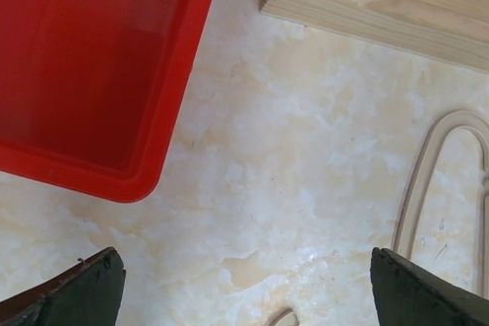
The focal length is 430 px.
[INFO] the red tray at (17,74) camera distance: 30.1cm
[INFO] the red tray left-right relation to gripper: left
